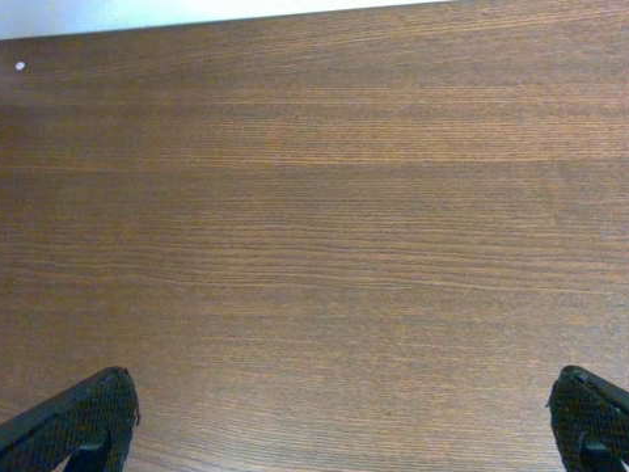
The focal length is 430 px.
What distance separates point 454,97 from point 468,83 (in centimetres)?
1.7

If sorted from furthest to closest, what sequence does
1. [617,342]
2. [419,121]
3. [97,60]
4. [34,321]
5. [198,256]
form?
[97,60] > [34,321] > [198,256] > [419,121] > [617,342]

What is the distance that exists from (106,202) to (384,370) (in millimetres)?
299

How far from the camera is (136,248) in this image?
0.402 m

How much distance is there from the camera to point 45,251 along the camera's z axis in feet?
1.396

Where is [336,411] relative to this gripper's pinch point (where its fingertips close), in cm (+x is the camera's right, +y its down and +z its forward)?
(1.1, 10.5, 24.1)

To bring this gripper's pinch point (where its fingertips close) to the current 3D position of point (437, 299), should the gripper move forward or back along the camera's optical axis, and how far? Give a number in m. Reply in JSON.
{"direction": "forward", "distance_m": 0.235}

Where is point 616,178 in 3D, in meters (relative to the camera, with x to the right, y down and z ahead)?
(0.234, -0.044, 0.309)

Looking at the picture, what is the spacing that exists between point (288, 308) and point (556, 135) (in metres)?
0.259

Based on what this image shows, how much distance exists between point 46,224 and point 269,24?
0.944ft

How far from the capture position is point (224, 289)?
375mm

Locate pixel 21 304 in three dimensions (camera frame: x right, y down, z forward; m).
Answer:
(-0.275, 0.065, 0.422)

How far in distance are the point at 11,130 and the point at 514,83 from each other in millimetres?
491

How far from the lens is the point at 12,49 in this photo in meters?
0.477

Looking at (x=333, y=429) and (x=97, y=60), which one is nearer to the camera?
(x=333, y=429)

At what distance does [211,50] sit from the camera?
416 millimetres

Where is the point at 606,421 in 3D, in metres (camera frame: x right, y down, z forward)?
(0.053, 0.034, 0.072)

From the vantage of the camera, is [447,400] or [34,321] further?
[34,321]

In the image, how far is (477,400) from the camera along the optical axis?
311 mm

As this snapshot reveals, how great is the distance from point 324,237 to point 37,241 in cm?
28.3

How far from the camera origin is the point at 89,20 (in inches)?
17.07

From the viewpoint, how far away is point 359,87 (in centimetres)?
37.3

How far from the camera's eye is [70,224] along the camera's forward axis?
42.4cm

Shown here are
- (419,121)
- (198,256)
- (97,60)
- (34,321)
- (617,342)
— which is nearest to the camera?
(617,342)

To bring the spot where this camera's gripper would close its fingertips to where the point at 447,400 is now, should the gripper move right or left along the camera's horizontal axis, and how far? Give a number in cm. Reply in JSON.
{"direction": "right", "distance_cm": 9.5}

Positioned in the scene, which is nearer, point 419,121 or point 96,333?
point 419,121

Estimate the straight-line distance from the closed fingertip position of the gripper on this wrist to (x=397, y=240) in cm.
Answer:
25.8
